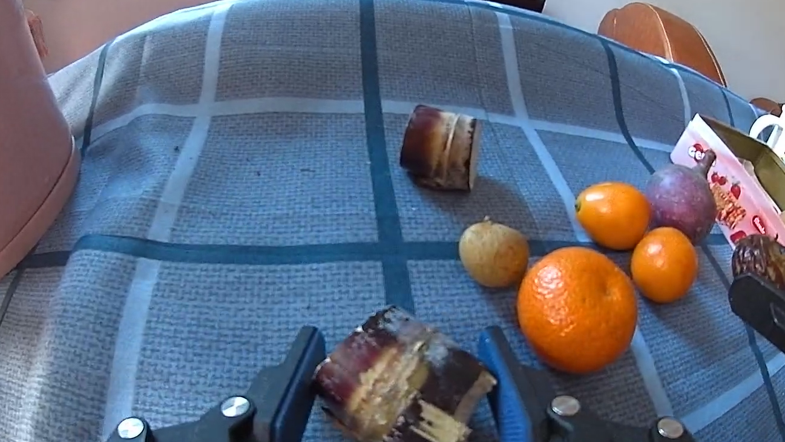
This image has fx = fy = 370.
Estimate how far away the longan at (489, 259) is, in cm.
15.0
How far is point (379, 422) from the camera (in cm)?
8.4
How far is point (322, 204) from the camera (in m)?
0.17
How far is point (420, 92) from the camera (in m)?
0.22
